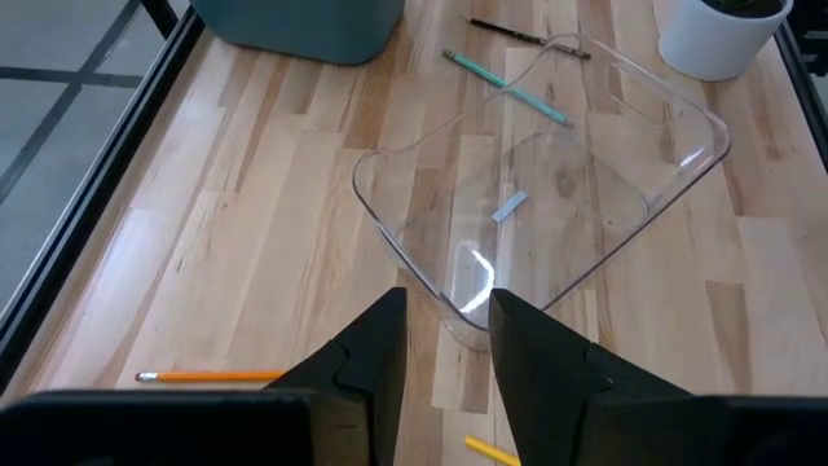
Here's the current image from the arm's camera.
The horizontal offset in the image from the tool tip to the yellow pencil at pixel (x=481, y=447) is 3.8 cm to the right.
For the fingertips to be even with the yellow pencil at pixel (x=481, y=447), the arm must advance 14.6 cm.
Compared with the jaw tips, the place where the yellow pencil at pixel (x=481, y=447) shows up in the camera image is lower.
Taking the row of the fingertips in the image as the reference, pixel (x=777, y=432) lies below it.
